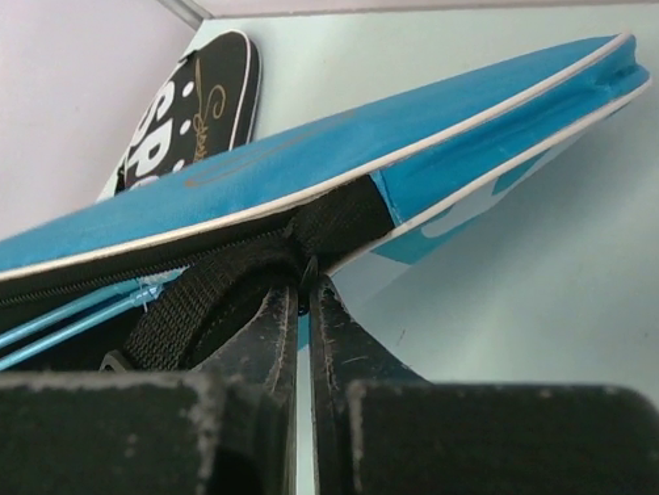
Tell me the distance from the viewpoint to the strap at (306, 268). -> About 14.5 cm
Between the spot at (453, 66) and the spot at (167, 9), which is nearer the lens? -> The spot at (453, 66)
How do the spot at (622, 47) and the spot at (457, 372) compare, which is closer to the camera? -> The spot at (622, 47)
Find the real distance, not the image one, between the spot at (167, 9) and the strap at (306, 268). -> About 79.7 cm
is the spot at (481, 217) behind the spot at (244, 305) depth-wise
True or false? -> True
